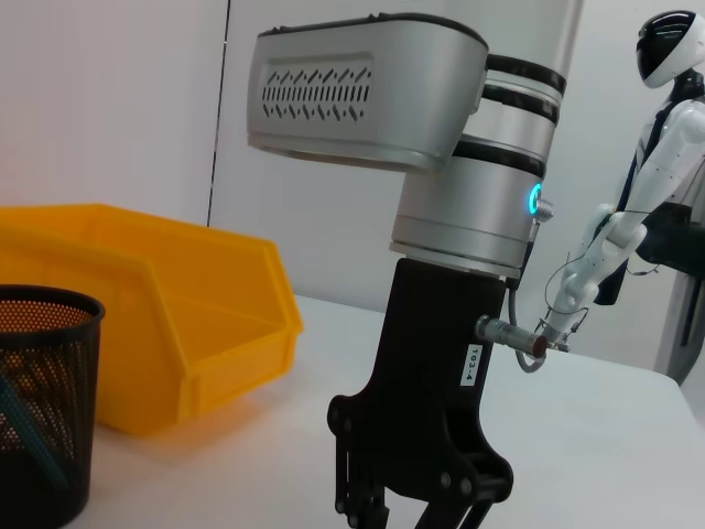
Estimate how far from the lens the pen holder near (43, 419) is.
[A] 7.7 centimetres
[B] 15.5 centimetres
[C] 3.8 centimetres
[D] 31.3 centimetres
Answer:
[D]
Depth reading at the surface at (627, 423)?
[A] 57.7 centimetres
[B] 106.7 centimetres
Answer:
[A]
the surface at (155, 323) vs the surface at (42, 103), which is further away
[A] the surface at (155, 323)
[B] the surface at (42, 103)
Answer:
[B]
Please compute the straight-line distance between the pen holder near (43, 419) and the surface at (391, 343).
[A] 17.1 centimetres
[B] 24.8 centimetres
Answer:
[A]
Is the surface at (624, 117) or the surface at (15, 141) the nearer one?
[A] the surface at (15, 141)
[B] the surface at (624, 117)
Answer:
[A]
